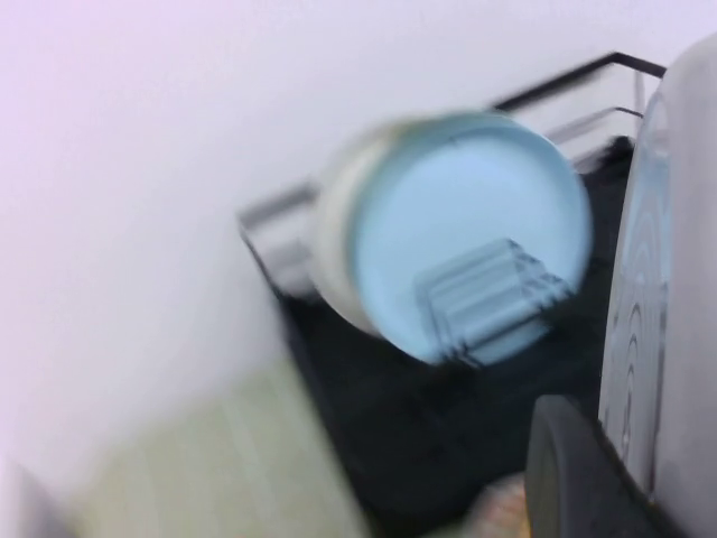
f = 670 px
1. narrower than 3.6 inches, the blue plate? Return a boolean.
False
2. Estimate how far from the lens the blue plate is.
20.0 inches
